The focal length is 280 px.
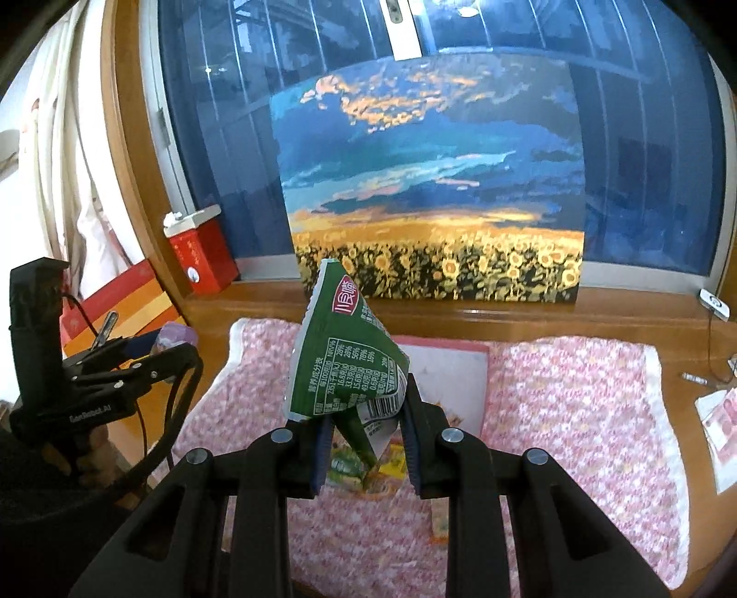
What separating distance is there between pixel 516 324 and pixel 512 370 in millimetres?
71

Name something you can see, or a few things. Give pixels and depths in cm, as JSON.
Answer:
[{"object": "green snack packet", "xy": [348, 364], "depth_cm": 8.3}, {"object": "pink-rimmed tray", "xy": [482, 382], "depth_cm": 38.9}]

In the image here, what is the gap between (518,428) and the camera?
0.315 metres

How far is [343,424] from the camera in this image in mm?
89

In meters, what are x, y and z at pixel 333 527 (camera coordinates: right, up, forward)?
(-0.041, -0.255, 0.255)

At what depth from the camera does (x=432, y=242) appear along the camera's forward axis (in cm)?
41.8

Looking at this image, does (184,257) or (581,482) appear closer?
(581,482)

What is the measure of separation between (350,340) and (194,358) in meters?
0.151

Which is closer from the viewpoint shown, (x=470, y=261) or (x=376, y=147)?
(x=376, y=147)

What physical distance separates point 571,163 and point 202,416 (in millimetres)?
723

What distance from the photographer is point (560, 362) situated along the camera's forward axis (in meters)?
0.354

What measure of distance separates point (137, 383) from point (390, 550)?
28.8 cm

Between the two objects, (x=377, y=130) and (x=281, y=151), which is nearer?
(x=377, y=130)

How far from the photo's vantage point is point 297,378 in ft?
0.246

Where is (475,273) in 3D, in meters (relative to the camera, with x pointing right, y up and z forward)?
(0.165, 0.055, 0.417)

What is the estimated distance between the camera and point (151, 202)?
1.818ft

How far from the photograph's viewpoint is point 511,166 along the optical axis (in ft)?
1.062

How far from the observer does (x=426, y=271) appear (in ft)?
1.452
